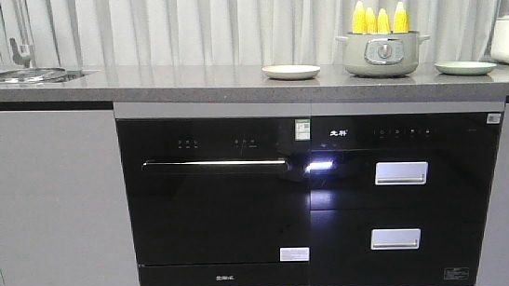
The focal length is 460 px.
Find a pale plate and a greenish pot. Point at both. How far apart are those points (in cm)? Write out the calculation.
Pale plate: pixel (290, 71), depth ~ 156.4 cm
Greenish pot: pixel (381, 54), depth ~ 141.1 cm
Gap in the image plane ~ 27.7 cm
Depth gap = 156.4 - 141.1 = 15.3 cm
Straight-line distance = sqrt(gap in the image plane**2 + depth gap**2) = sqrt(27.7**2 + 15.3**2) = 31.6 cm
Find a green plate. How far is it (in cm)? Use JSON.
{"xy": [464, 67], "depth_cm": 147.4}
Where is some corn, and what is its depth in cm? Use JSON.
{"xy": [380, 19], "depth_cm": 157.2}
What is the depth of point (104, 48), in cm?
189.4
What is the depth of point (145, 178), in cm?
144.2
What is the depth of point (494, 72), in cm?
156.1
